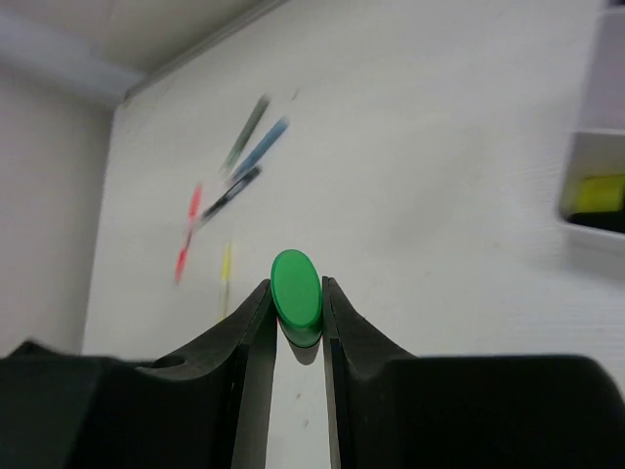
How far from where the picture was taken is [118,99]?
0.90m

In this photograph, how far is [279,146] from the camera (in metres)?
0.47

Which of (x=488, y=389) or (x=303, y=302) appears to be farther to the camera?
(x=303, y=302)

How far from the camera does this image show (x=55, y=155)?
78.3 centimetres

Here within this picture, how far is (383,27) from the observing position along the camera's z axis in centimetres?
40.1

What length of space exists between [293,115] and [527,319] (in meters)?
0.33

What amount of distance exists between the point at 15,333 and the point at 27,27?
611 millimetres

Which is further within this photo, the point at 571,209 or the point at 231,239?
the point at 231,239

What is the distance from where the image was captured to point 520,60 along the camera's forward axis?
310 mm

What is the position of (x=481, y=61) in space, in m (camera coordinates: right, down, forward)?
(0.145, -0.152, 0.330)

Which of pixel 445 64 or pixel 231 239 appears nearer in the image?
pixel 445 64

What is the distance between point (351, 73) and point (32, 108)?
0.70 m

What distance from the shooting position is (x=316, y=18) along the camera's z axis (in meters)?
0.47

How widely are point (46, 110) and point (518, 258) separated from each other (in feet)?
2.96

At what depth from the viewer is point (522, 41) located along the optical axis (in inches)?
12.25

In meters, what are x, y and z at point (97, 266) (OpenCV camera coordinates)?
(-0.413, 0.055, 0.729)

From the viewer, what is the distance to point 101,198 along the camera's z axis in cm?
84.0
